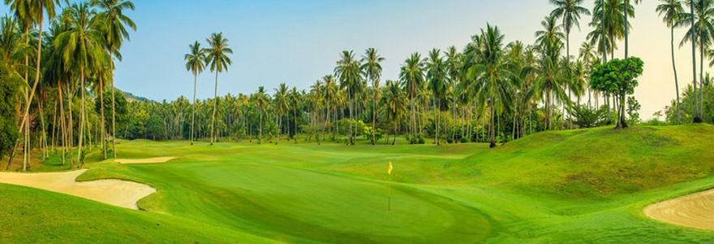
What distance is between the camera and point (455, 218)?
15.0 m

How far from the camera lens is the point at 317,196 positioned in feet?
56.6

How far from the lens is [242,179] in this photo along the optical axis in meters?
21.3

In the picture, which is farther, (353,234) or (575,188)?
(575,188)

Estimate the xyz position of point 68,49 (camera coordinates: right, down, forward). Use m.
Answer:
(-26.61, -6.70, 31.78)

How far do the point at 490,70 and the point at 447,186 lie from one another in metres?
22.5

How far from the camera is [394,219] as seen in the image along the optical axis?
47.4 ft

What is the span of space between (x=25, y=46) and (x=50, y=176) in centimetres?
2273

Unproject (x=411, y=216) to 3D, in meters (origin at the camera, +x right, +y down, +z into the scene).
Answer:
(2.38, 4.11, 14.98)

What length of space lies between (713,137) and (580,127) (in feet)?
118

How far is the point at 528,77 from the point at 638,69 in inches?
1105

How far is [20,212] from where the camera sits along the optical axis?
291 inches

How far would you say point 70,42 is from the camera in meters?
31.9

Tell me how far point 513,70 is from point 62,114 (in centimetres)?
5143

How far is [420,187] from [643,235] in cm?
1326

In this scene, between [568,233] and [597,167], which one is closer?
[568,233]

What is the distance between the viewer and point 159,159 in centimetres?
3731

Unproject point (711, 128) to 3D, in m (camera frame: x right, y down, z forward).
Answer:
(27.71, 0.47, 26.89)

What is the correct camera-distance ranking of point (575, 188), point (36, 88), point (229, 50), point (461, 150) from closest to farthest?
1. point (575, 188)
2. point (36, 88)
3. point (461, 150)
4. point (229, 50)

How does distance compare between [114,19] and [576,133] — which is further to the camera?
[114,19]

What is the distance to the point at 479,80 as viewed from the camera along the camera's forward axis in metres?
43.4

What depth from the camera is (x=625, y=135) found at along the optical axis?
27.7 metres

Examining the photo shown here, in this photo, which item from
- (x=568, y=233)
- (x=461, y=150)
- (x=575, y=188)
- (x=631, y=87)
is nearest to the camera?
(x=568, y=233)
